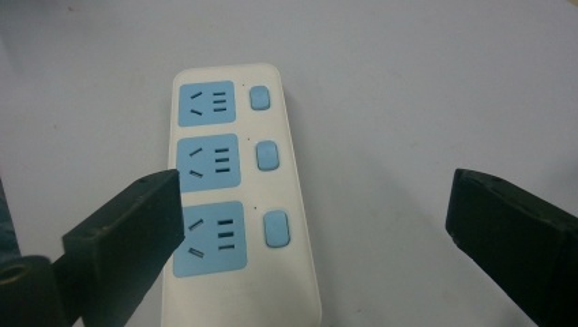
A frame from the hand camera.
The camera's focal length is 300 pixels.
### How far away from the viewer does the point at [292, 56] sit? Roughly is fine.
About 24 centimeters

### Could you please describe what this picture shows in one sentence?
A white power strip with blue socket panels and blue switches lies on a pale grey surface, with dark gripper fingers visible at the left and right edges.

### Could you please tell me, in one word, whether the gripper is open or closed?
Open

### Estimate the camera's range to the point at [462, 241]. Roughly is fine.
About 9 centimeters

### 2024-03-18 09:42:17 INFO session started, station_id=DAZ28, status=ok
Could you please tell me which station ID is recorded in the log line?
The station ID recorded is DAZ28.

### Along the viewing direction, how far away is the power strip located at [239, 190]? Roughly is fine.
About 16 centimeters

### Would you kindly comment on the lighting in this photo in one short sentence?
The lighting is rather dim and soft, with only faint shadows on the surface.

